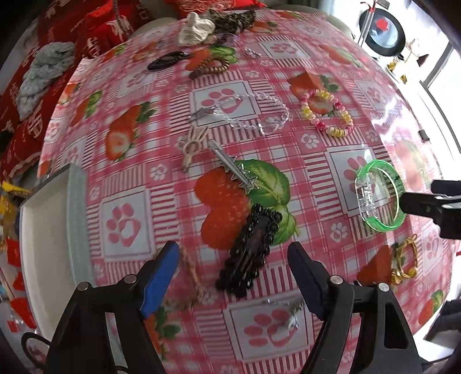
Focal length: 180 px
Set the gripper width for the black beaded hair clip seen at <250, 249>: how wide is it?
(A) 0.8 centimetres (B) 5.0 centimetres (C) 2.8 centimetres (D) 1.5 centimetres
(C)
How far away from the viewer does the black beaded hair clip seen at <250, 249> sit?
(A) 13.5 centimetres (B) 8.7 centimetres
(A)
